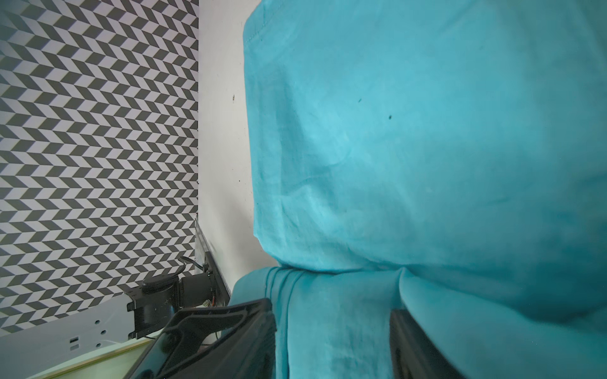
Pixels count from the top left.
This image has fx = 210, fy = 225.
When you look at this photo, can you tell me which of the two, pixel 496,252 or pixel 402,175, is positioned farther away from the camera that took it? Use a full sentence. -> Of pixel 496,252 and pixel 402,175, the one with the larger depth is pixel 402,175.
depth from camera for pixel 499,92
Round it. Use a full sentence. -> The camera depth at pixel 499,92 is 8 centimeters.
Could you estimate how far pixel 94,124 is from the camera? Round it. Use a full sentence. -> From the look of it, pixel 94,124 is 48 centimeters from the camera.
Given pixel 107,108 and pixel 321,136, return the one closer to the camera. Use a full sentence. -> Between pixel 107,108 and pixel 321,136, the one that comes first in depth is pixel 321,136.
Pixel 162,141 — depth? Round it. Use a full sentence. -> The camera sees pixel 162,141 at a depth of 56 centimeters.
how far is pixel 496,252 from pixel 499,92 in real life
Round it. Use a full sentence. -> The distance from pixel 499,92 to pixel 496,252 is 6 centimeters.
